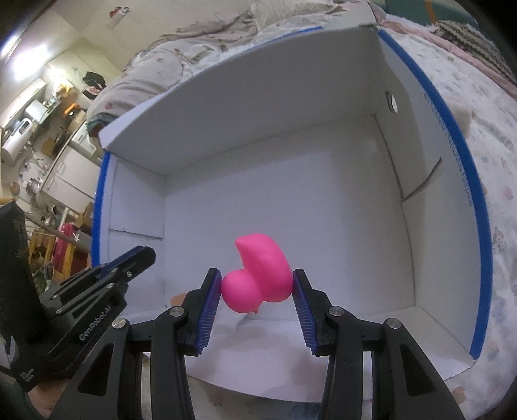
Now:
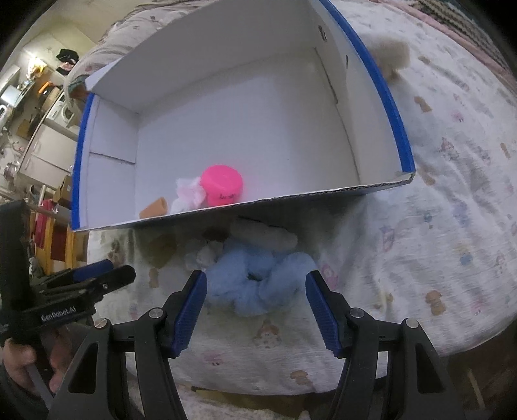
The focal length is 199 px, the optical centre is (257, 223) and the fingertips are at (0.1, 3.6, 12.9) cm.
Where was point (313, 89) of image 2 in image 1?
[375, 176]
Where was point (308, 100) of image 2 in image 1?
[370, 192]
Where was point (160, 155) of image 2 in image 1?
[192, 237]
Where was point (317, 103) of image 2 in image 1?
[379, 197]
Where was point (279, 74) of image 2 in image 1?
[334, 149]
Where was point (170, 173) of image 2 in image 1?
[203, 258]
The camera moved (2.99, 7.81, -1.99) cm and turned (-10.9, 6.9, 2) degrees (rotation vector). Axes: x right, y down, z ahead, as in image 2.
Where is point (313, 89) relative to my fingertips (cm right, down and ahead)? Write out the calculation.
Same point in image 1: (375, 176)
Lens distortion: too large to triangulate
Depth by eye ~ 19.4 cm
Right of the camera ~ 6.8 cm
Down from the camera ~ -16.3 cm
From the fingertips = (right, down, depth) - fingertips = (6.8, -16.3, 19.4) - (0.1, 3.6, 12.9) = (6.7, -19.9, 6.5) cm
Would closing now pinch that exact spot? no
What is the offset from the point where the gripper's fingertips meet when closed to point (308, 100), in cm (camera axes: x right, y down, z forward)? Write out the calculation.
Same point in image 1: (370, 192)
Lens distortion: too large to triangulate
Depth by eye ~ 19.8 cm
Right of the camera ~ 6.1 cm
Down from the camera ~ -14.6 cm
From the fingertips = (right, down, depth) - fingertips = (6.1, -14.6, 19.8) - (0.1, 3.6, 12.9) = (6.0, -18.2, 6.9) cm
Would closing now pinch that exact spot? no
